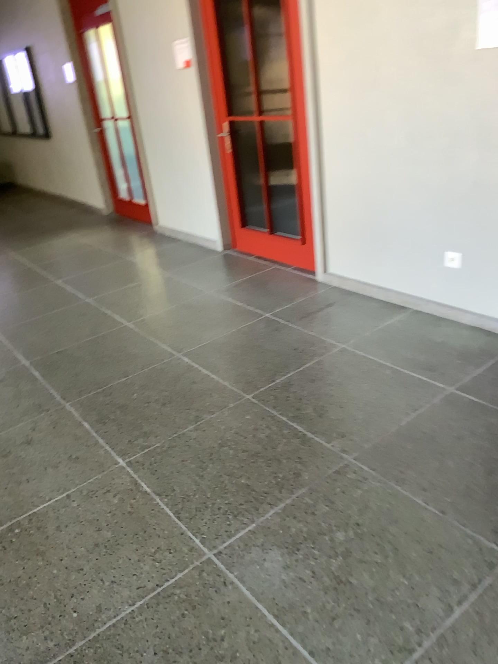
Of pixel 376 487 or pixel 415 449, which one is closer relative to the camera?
pixel 376 487

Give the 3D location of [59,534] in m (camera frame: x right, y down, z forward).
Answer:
(-0.69, 0.77, 2.02)

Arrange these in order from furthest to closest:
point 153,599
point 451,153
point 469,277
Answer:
point 469,277
point 451,153
point 153,599

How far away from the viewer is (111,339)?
11.4ft

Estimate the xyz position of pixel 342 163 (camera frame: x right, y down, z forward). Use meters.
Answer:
(0.60, -1.03, 3.50)

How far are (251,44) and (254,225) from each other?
1.35 metres

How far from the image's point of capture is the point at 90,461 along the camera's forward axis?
7.84ft

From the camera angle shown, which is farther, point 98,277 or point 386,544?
point 98,277

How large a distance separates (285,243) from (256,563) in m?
2.86

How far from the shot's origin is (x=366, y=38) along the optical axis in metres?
3.04

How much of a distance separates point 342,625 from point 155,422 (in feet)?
4.29

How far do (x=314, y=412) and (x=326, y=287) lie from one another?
149 centimetres

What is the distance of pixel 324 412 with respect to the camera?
2506 millimetres

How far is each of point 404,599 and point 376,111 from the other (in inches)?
101

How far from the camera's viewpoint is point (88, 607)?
1720 mm

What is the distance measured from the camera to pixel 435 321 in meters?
3.17

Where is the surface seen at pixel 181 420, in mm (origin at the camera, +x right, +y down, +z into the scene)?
(-313, 450, 2588)

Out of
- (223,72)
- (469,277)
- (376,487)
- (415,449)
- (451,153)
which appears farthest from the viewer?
(223,72)

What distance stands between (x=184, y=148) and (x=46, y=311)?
6.33 ft

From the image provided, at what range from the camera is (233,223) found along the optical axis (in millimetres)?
4742

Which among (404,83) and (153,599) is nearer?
(153,599)

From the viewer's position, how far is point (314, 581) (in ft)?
5.60

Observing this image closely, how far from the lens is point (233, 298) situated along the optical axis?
387cm
